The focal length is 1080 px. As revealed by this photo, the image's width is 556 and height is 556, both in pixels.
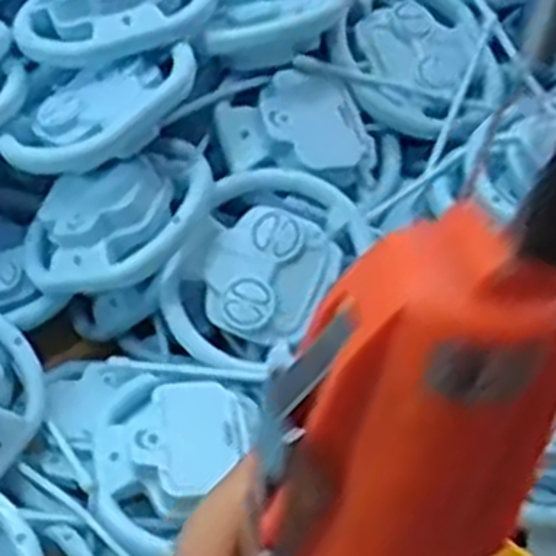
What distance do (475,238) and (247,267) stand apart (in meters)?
0.349

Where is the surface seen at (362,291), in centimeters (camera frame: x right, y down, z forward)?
(1.4, 0.2, 18.3)

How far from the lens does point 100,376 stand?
536 mm

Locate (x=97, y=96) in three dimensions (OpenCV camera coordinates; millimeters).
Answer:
(-88, -89, 527)

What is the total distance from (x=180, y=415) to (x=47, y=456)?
0.075 meters

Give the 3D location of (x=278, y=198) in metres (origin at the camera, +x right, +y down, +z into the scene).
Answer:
(-0.001, -0.040, 0.555)

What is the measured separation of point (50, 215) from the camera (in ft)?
1.751

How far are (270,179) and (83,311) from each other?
0.131 meters

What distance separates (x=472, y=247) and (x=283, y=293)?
0.347 m

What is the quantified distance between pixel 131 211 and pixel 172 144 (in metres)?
0.059

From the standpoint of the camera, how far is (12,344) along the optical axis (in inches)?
20.22

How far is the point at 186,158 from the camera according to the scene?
0.551 meters

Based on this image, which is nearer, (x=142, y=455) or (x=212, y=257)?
(x=142, y=455)

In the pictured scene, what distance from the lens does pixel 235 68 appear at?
1.913 feet

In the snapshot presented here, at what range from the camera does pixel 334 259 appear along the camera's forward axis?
53.5 centimetres

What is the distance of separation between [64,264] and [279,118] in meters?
0.135

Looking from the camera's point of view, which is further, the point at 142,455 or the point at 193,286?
the point at 193,286

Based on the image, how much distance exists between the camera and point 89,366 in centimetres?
54.1

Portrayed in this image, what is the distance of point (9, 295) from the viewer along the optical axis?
551mm

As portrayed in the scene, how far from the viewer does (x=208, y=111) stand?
0.576m
